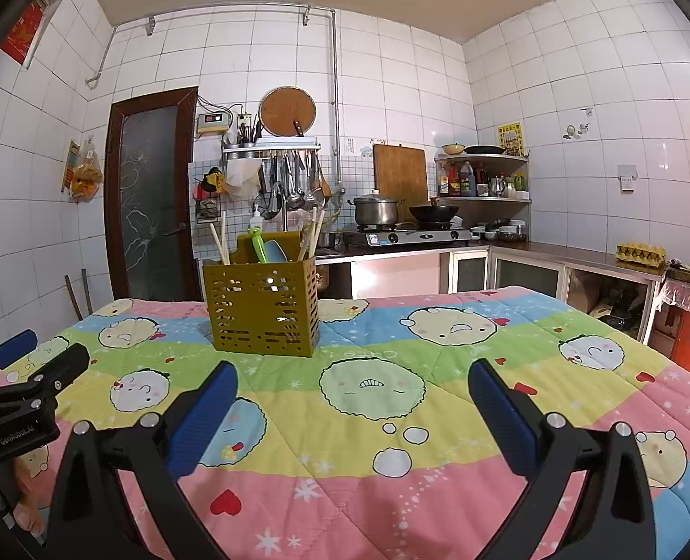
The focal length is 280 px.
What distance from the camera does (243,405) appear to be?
0.258 meters

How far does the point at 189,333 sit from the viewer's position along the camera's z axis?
0.428 meters

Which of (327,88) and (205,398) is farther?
(327,88)

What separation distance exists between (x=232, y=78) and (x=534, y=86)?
7.138 feet

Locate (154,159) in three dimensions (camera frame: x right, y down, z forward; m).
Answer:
(-1.195, -0.747, 1.345)

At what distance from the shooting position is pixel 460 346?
0.351 metres

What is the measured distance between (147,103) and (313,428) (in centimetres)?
205.0

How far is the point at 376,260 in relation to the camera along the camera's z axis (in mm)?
1371

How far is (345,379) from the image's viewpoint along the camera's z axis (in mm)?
305

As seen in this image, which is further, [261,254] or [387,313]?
[387,313]

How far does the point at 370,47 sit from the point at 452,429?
7.872ft

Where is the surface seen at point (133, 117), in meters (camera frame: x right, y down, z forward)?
(-1.388, -1.054, 1.214)

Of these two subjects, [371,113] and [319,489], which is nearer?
[319,489]

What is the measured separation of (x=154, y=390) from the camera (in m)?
0.267

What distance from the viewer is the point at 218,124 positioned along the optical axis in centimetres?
139.1

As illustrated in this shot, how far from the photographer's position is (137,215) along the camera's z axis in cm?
138.1

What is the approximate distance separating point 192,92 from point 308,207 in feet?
3.723
